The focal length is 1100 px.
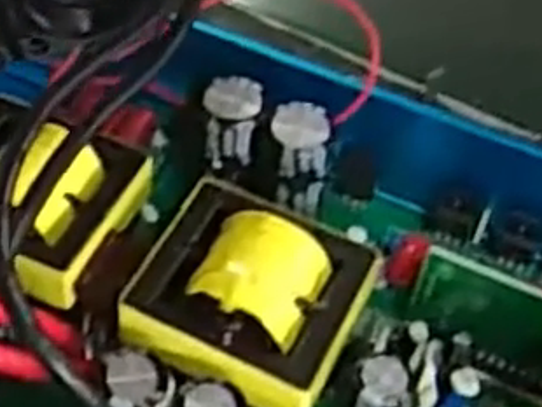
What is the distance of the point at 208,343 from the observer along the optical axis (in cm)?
24.1

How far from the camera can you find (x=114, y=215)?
261mm

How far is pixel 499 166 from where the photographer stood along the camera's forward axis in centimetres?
29.2

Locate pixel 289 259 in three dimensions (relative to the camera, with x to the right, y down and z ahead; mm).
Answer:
(4, 12, 253)

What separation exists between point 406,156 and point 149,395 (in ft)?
0.330

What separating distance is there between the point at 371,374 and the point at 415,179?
7.2 cm

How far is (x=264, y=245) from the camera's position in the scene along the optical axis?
0.833 feet

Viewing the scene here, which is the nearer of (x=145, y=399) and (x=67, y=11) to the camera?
(x=145, y=399)

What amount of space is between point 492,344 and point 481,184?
45 millimetres

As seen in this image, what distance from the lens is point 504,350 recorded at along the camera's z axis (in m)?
0.274

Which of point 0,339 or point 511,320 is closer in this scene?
point 0,339

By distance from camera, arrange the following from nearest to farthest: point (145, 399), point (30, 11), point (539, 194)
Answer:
point (145, 399) → point (30, 11) → point (539, 194)

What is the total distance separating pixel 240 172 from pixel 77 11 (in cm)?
5.6

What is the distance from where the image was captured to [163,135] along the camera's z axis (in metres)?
0.313

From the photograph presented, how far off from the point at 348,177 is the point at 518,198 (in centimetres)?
4.4

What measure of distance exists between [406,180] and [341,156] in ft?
0.059

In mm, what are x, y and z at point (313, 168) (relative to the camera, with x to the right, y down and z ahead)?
(10, -8, 263)

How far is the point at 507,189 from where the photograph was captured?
0.296 metres

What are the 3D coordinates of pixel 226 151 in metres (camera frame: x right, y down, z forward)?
(-0.011, -0.013, 0.269)

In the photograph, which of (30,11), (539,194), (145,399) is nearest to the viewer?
(145,399)

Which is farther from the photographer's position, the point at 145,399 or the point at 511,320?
the point at 511,320

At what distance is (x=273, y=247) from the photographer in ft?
0.833

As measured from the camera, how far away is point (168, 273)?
0.825ft
